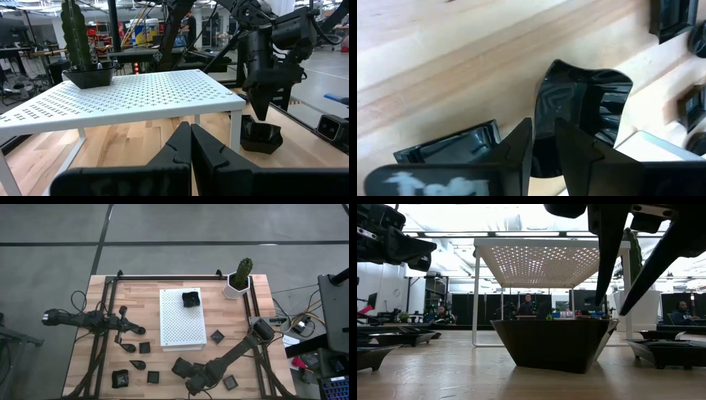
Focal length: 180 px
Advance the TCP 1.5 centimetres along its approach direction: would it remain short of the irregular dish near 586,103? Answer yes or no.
yes
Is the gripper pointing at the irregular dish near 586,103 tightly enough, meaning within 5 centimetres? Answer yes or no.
yes
